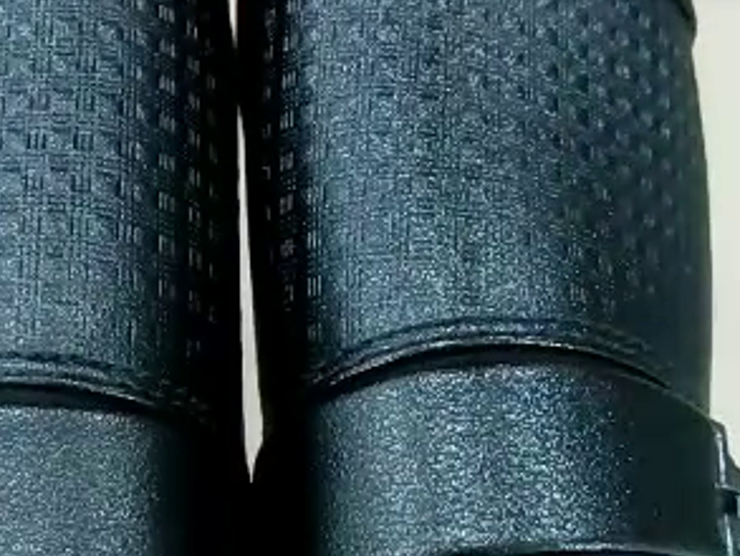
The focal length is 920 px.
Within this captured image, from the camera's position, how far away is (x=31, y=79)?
0.111 metres

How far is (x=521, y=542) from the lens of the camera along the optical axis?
0.099 m

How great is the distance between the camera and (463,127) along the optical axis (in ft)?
0.379

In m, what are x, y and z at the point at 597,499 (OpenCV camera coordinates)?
(0.027, 0.025, 0.103)

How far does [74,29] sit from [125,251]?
0.031 metres

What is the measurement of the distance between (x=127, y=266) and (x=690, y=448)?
75 mm

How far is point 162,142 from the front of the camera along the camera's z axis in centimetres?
11.7

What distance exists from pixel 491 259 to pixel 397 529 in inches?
1.35

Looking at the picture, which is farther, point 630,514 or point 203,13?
point 203,13

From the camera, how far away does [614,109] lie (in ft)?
0.399

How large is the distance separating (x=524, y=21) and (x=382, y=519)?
0.220 ft

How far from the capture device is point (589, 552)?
10.1 cm

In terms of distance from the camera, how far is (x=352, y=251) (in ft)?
0.379

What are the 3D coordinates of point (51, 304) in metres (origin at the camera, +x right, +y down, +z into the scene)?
(-0.037, 0.003, 0.104)

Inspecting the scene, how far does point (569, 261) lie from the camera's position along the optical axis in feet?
0.372

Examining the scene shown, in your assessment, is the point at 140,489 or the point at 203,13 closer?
the point at 140,489

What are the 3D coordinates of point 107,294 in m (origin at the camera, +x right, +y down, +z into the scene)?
(-0.031, 0.002, 0.107)

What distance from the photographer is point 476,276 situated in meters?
0.111

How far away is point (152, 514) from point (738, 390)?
277 millimetres
